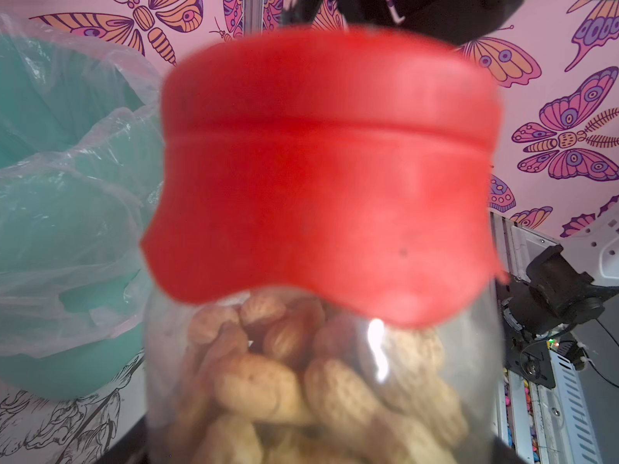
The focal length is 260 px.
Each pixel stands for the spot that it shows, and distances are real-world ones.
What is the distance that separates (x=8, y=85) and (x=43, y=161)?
206 mm

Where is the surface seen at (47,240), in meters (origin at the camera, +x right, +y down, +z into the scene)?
(-0.137, 0.004, 0.137)

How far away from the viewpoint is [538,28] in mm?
454

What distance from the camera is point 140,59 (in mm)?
231

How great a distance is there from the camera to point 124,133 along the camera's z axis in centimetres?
17.3

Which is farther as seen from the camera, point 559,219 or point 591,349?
point 559,219

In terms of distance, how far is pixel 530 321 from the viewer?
0.417 metres

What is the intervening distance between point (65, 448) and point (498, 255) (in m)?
0.741

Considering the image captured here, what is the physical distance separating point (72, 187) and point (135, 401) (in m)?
0.256

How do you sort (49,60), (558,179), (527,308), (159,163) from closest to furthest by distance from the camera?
(159,163)
(49,60)
(527,308)
(558,179)

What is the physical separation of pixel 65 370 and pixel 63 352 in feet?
0.110

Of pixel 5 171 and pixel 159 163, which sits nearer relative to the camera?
pixel 5 171

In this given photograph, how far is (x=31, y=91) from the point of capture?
25.5cm

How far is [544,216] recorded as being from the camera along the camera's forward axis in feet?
2.105

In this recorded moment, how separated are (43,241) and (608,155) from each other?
2.816 ft

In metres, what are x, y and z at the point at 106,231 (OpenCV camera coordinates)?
(-0.127, -0.001, 0.165)

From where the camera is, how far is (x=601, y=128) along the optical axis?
504 millimetres

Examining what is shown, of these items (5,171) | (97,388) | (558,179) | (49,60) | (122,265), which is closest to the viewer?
(5,171)

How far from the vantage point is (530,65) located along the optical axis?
0.488m

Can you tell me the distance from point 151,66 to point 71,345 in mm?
221

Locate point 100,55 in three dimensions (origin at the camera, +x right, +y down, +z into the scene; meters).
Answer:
(-0.189, -0.151, 0.234)

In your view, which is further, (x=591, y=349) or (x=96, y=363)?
(x=591, y=349)

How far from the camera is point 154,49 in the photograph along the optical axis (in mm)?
491
